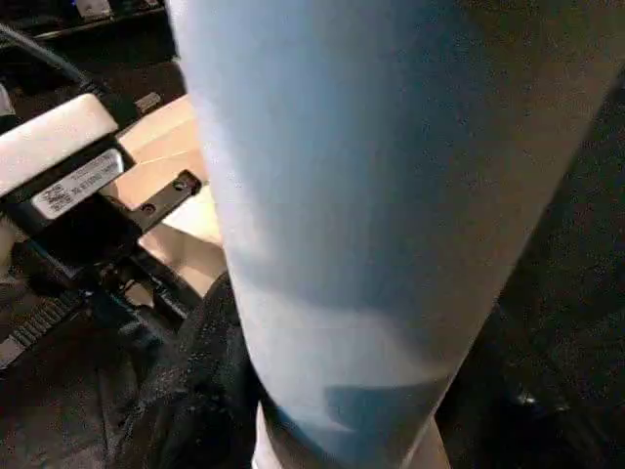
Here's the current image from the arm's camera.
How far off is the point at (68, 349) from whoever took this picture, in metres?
0.240 metres
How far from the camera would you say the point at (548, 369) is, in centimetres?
7.1 centimetres
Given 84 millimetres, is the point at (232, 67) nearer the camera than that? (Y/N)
Y
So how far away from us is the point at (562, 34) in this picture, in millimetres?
34 millimetres
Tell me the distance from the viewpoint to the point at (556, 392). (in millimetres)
66 millimetres
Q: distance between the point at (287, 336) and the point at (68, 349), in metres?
0.238 metres
